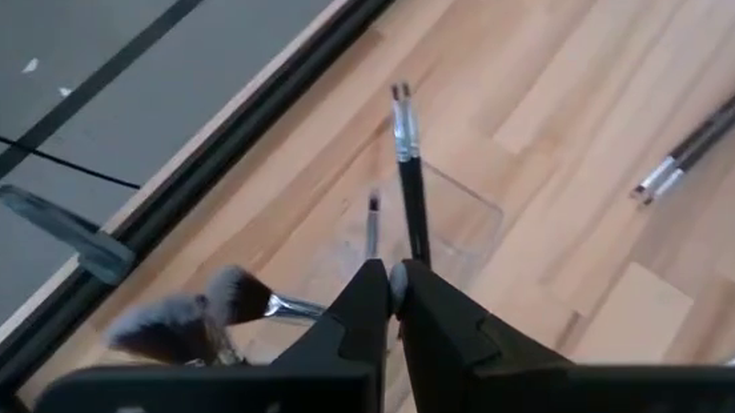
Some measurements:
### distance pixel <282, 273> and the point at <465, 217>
About 12.7 cm

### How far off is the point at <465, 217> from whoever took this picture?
About 29.3 cm

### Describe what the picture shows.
A dark gripper is seen over a light wooden tabletop with several slim, dark-handled brushes, some fluffier brushes and a clear plastic item, with a grey floor beyond the table's edge.

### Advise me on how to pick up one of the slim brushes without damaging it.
Grip it gently around the dark handle and keep the fingers away from the bristles.

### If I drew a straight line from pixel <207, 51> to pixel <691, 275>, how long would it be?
About 145.3 cm

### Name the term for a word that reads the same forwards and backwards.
A palindrome

